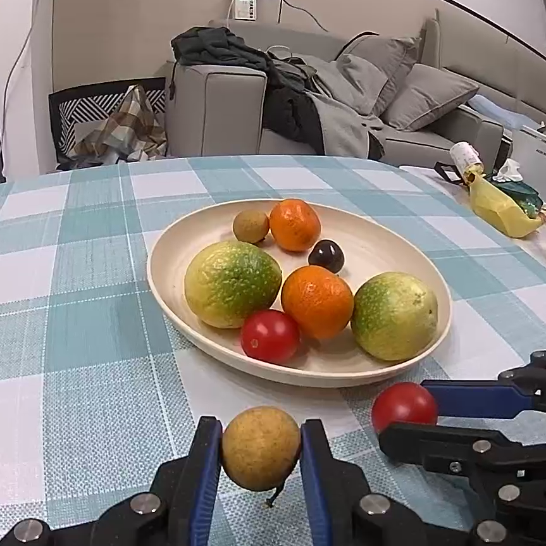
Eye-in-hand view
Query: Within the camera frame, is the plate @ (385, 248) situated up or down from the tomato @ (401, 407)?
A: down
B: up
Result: B: up
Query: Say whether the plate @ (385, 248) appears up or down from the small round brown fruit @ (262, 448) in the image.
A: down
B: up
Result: B: up
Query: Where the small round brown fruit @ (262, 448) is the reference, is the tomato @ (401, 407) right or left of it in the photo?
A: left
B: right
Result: B: right
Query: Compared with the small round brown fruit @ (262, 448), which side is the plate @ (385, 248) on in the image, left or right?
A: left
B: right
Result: B: right
